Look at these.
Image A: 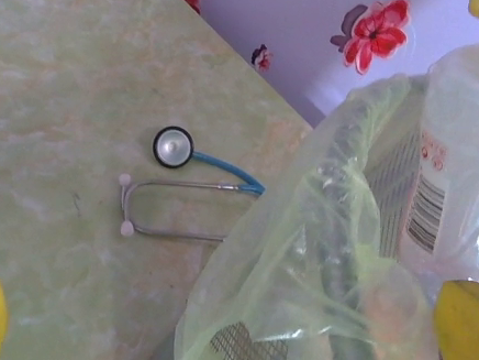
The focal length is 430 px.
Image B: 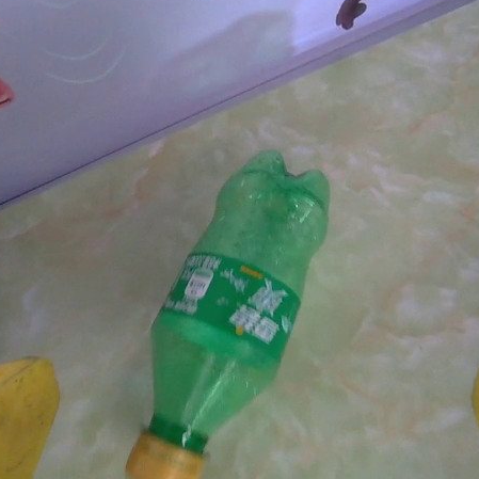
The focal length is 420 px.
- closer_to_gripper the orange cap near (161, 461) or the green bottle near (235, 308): The green bottle.
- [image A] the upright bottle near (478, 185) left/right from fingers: Right 0.104 metres.
